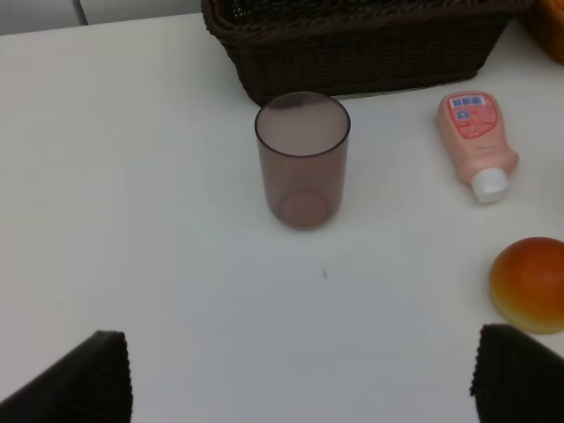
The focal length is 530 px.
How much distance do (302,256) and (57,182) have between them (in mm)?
229

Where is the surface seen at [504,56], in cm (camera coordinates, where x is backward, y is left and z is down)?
(-56.3, -22.7, -16.5)

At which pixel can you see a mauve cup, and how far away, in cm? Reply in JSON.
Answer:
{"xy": [302, 160], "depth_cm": 35.9}

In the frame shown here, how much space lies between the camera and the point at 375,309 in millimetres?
391

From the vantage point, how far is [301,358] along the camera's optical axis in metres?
0.370

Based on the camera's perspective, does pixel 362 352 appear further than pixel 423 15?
No

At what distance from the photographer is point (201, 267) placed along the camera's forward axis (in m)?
0.417

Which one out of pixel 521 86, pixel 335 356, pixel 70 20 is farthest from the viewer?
pixel 70 20

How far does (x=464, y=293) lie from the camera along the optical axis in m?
0.397

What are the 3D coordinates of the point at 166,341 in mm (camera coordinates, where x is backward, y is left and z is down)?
(-380, 85, 90)

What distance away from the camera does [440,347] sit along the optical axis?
1.220ft

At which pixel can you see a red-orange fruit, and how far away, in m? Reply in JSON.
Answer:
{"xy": [531, 283], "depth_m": 0.350}

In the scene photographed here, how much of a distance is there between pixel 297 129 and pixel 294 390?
0.190 metres

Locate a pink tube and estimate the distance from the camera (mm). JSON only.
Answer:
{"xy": [477, 141], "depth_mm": 444}

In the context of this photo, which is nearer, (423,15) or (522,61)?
(423,15)

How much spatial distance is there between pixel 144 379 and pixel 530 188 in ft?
1.124

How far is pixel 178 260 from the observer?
42.2cm

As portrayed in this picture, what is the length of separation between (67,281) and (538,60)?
49.8 centimetres

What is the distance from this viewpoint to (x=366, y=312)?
390 millimetres

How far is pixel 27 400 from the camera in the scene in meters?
0.090

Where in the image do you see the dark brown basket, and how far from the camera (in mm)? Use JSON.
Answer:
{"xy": [352, 44], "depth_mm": 467}
